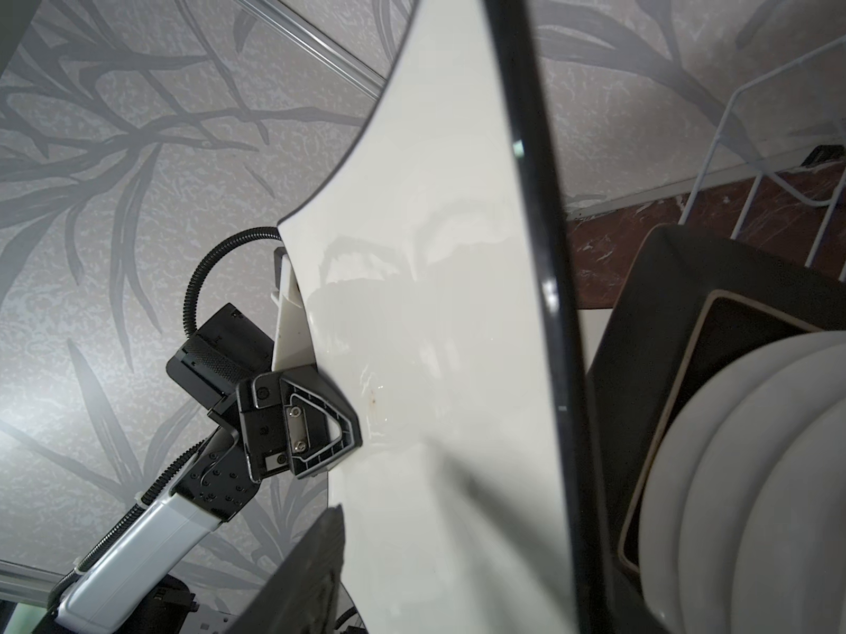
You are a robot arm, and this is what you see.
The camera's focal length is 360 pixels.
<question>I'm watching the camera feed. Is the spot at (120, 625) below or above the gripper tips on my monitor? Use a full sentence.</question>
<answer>The spot at (120, 625) appears below the gripper tips in the 2D image.</answer>
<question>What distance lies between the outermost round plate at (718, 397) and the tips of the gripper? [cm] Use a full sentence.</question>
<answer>The distance separating the outermost round plate at (718, 397) from the fingertips is 15 centimeters.</answer>
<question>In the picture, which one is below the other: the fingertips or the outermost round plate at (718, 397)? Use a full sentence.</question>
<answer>The fingertips appear below the outermost round plate at (718, 397) in the picture.</answer>
